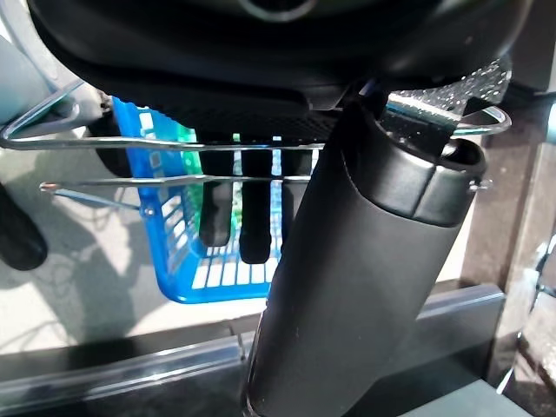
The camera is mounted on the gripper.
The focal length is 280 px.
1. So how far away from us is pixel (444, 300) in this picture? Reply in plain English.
In this image, the depth of pixel (444, 300) is roughly 25.1 inches.
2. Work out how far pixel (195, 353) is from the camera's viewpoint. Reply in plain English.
The distance between the lens and pixel (195, 353) is 17.9 inches.
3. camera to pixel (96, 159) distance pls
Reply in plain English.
The camera sees pixel (96, 159) at a depth of 16.8 inches.
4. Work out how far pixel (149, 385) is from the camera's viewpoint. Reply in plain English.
In camera coordinates, pixel (149, 385) has a depth of 16.0 inches.
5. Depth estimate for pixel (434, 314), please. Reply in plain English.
The z-distance from the camera to pixel (434, 314) is 23.5 inches.
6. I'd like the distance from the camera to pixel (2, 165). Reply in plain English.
In camera coordinates, pixel (2, 165) has a depth of 15.1 inches.
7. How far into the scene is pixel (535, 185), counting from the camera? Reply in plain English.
The photo places pixel (535, 185) at a depth of 25.6 inches.
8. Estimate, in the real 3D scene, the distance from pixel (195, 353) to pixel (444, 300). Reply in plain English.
Measured point to point, pixel (195, 353) and pixel (444, 300) are 21.1 inches apart.
